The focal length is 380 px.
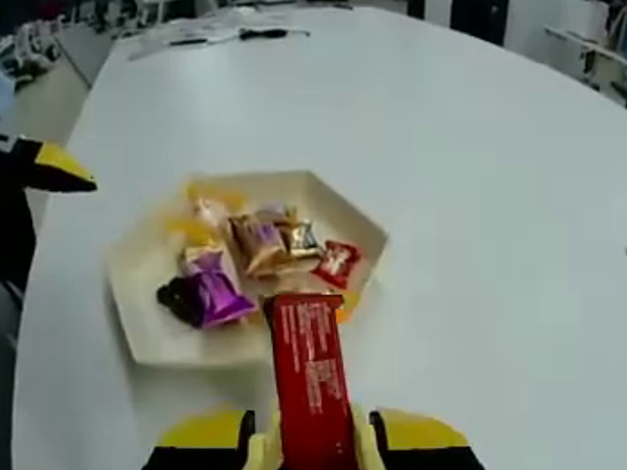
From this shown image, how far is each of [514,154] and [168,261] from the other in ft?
1.45

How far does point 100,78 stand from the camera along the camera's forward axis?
32.60 inches

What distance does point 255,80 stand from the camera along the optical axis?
26.78 inches

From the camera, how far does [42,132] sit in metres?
2.82

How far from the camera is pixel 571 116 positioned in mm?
596

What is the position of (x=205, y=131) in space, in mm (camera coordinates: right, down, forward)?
(-153, -148, 514)

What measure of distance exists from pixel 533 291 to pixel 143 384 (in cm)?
31.0

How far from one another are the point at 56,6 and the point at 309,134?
6210 mm

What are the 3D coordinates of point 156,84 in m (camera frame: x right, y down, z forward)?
(-0.332, -0.321, 0.718)

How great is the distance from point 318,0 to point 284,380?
6.17 m

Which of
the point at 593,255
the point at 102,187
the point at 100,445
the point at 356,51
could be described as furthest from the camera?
the point at 356,51

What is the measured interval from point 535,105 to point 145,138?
688mm

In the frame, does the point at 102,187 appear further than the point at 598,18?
No

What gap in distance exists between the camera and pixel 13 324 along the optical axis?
0.27 meters

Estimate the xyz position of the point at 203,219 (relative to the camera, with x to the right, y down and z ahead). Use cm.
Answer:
(-9.3, -1.3, 31.6)

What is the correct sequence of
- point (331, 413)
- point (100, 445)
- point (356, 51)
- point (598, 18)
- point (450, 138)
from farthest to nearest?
point (598, 18), point (356, 51), point (450, 138), point (100, 445), point (331, 413)

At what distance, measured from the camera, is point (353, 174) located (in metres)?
0.41

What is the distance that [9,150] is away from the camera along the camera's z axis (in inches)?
7.59

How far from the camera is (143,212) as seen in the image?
1.218ft

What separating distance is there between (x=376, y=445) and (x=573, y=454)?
196mm

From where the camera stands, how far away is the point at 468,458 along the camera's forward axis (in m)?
0.07

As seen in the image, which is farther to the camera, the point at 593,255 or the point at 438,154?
the point at 438,154

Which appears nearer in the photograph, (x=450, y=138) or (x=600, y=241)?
(x=600, y=241)
